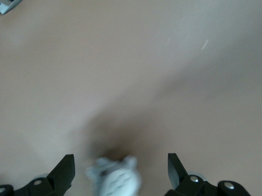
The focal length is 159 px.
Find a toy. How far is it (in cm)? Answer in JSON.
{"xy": [115, 178], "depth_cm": 26.6}
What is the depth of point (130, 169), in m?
0.29
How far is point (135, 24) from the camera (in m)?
0.30
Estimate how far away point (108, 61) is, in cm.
31.7
